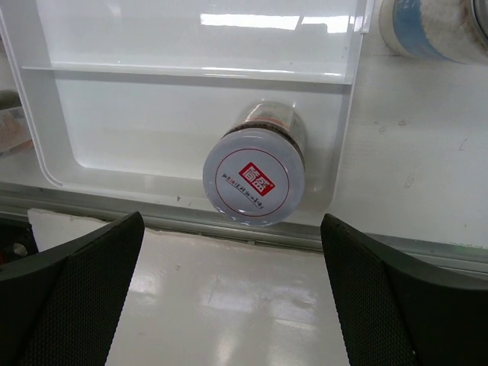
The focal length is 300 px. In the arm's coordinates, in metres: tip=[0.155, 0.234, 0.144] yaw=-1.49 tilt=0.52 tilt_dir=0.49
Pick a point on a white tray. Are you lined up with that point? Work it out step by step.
White tray: pixel (133, 85)
Spot straight below the gripper: (246, 192)
Offset right in the image ≈ -0.124 m
Offset up in the image ≈ 0.051 m
Image right, in the arm's axes = (cos(yaw), sin(yaw)) = (cos(-1.49), sin(-1.49)) = (0.081, -0.997)
Image up, in the arm's axes = (-sin(yaw), cos(yaw)) = (0.997, 0.081)
Move = offset right × image right + offset up × image up = -0.124 × (0.081, -0.997) + 0.051 × (0.997, 0.081) = (0.041, 0.128) m
Target = tip + move = (0.155, 0.234) + (0.041, 0.128) = (0.196, 0.362) m
Length of the move = √(0.041² + 0.128²) = 0.134 m
Lined up (within 0.02 m)? 0.134 ≥ 0.02, so no
